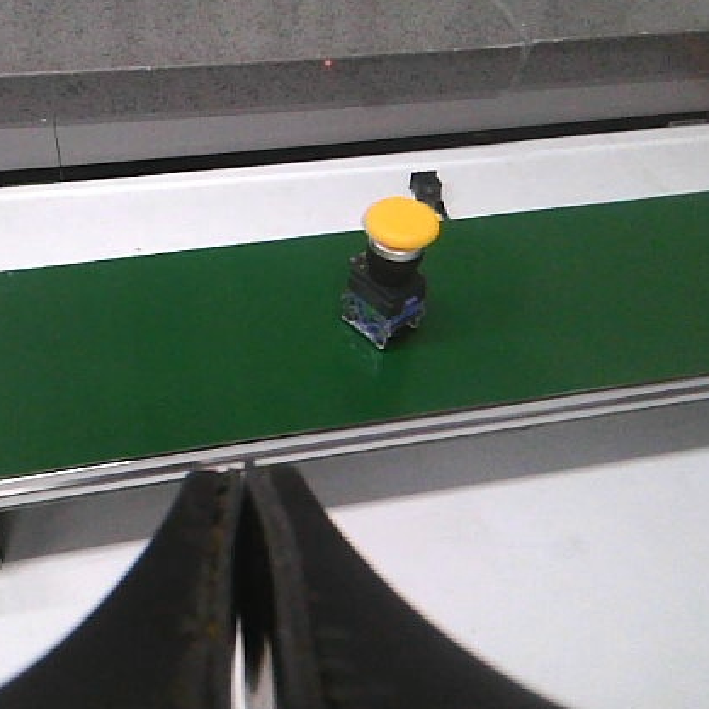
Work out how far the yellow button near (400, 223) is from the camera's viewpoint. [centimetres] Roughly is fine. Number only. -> 40
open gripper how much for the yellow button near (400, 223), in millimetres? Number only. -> 36
